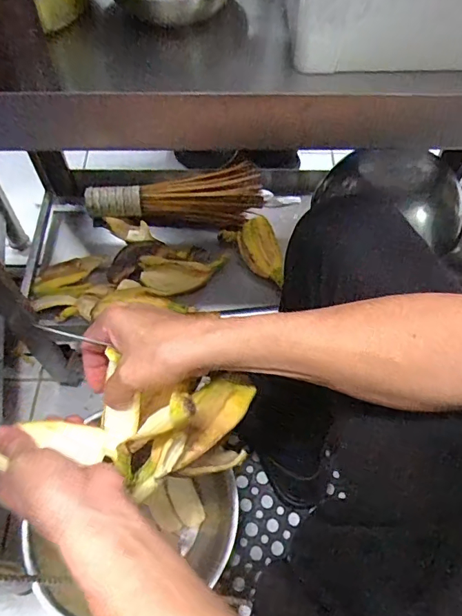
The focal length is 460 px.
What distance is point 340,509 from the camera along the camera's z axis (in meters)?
0.427

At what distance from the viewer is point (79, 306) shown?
68.6 centimetres

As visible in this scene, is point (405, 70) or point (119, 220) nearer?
point (405, 70)

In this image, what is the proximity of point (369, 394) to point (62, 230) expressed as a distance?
2.034ft

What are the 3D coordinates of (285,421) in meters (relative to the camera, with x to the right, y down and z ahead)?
(0.085, 0.175, 0.716)

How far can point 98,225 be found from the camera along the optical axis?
2.569 feet

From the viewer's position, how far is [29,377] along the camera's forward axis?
0.845 meters

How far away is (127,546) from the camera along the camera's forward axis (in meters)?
0.314

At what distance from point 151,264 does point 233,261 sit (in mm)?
136

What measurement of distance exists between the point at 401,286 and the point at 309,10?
263 millimetres

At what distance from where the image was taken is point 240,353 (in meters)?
0.358

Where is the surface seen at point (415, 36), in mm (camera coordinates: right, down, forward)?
(163, -239, 409)

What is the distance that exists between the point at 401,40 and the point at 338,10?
2.61 inches

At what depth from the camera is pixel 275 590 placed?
1.449ft

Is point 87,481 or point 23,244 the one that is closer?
point 87,481

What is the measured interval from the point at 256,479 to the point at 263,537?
86 millimetres

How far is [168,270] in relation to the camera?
70.8 centimetres

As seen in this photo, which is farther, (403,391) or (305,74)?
(305,74)

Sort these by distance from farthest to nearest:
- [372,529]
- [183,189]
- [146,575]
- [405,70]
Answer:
[183,189] → [405,70] → [372,529] → [146,575]

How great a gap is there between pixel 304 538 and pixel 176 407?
219 mm

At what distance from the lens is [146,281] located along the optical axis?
0.712 metres

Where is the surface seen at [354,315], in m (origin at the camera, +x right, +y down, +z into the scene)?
(0.094, 0.006, 0.356)

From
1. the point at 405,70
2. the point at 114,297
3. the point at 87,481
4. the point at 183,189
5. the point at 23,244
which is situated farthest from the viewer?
the point at 23,244
